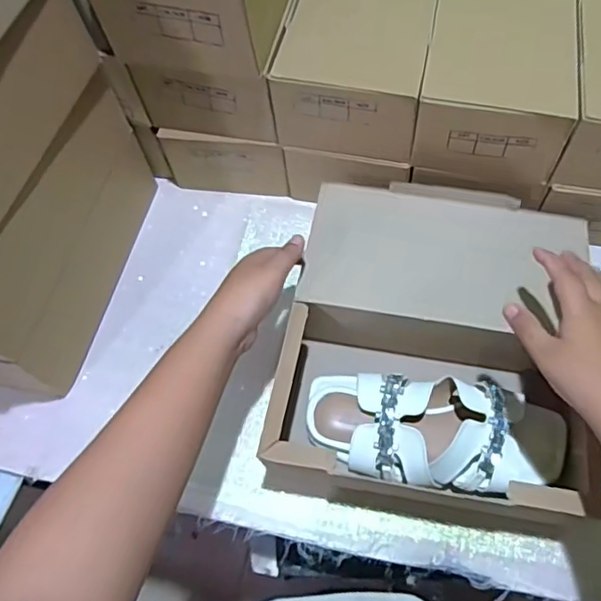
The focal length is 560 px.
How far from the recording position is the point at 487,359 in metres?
0.554

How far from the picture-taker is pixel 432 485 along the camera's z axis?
49.8 centimetres

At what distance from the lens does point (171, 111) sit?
584mm

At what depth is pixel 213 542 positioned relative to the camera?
4.144ft

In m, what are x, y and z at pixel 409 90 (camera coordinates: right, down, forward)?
(0.098, -0.190, 0.482)

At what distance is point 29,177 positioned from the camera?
0.468m

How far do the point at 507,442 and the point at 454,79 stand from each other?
0.331 meters

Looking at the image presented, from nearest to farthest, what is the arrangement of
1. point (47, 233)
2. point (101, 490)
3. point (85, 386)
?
point (101, 490)
point (47, 233)
point (85, 386)

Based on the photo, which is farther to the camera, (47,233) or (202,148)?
(202,148)

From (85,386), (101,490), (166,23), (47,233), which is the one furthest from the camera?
(85,386)

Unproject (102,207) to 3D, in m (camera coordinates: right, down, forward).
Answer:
(-0.203, -0.098, 0.587)

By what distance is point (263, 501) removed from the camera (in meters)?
0.545

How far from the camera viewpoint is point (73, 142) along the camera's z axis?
0.515m

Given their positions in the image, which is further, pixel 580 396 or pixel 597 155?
pixel 597 155

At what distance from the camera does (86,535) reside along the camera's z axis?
0.341 m

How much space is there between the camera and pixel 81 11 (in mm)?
476

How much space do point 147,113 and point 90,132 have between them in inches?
3.08

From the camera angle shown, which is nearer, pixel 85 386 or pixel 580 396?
pixel 580 396

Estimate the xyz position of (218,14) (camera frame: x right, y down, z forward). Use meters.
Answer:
(-0.067, -0.234, 0.443)

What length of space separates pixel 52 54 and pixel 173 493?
354mm

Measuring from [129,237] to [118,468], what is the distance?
35.2 cm

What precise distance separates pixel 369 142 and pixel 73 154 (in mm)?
280

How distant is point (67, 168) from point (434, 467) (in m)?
0.422
